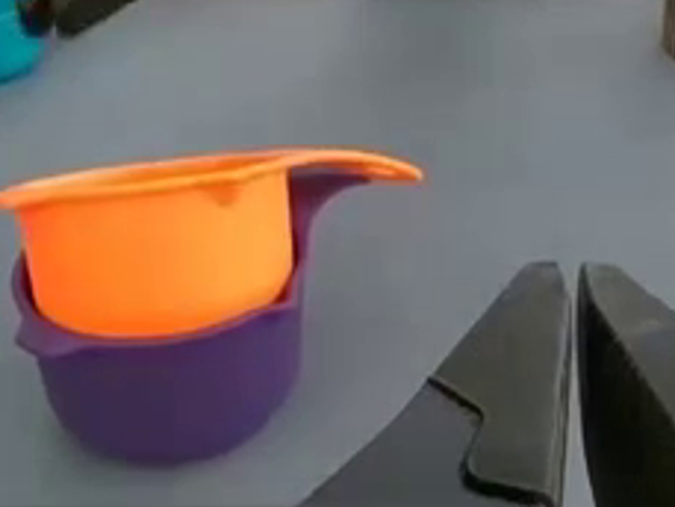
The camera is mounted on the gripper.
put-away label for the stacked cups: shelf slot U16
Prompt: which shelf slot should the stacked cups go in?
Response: slot U16

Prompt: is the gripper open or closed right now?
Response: almost fully closed

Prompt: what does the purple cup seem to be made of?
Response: plastic, by the look of it

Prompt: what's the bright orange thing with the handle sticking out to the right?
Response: it looks like a measuring cup.

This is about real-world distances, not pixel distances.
Prompt: Distance between pixel (154, 178) and pixel (523, 487) please
Response: The distance is about 227 mm.

